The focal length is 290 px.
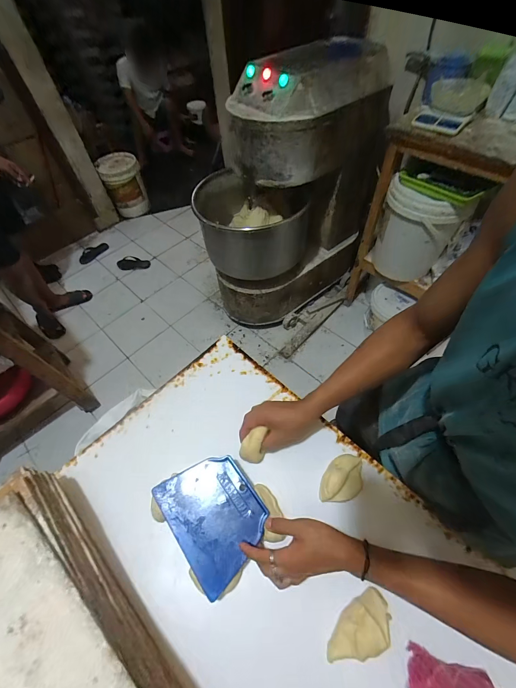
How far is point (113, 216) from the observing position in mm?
2291

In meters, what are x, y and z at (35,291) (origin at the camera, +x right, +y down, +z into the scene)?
(-1.258, -0.299, 1.611)

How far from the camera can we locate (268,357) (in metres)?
1.54

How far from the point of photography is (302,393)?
1412 millimetres

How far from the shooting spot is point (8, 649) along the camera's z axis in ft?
1.01

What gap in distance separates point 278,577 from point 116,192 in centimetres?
243.9

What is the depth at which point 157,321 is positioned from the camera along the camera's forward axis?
5.743ft

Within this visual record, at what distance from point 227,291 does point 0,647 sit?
1294 mm

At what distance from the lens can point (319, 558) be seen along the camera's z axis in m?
0.36

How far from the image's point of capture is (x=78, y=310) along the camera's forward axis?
69.75 inches

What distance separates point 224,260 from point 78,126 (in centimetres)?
179.6

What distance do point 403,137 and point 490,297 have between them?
1.02m

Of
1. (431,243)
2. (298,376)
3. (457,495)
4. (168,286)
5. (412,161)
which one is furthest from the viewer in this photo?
(168,286)

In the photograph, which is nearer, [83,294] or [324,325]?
[324,325]

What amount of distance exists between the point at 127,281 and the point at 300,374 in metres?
1.31

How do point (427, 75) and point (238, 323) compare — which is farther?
point (238, 323)

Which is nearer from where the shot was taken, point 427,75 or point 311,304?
point 427,75

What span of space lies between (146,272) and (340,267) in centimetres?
127.5

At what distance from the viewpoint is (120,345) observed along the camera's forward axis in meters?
1.69

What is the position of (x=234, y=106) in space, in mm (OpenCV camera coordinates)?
(-90, -895, 1073)

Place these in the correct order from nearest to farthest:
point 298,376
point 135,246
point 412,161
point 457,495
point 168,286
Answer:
point 457,495 < point 412,161 < point 298,376 < point 168,286 < point 135,246

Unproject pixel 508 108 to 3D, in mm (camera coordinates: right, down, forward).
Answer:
(823, -773, 937)

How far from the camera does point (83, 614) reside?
322mm
